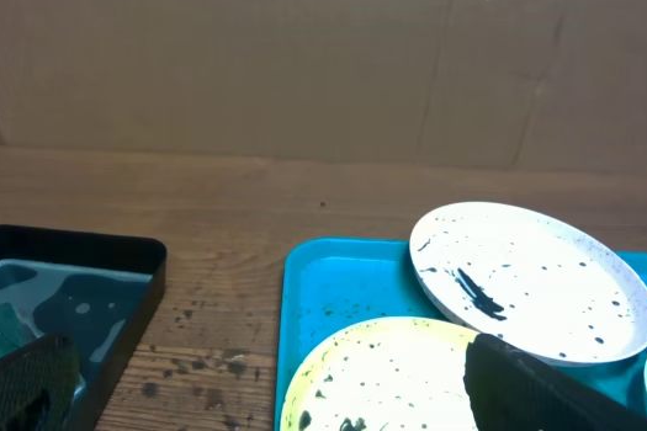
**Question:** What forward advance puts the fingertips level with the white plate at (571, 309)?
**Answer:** 7.3 inches.

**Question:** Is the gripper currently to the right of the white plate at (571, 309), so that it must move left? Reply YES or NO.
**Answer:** NO.

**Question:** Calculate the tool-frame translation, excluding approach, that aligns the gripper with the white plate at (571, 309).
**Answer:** Right 9.6 inches, down 5.7 inches.

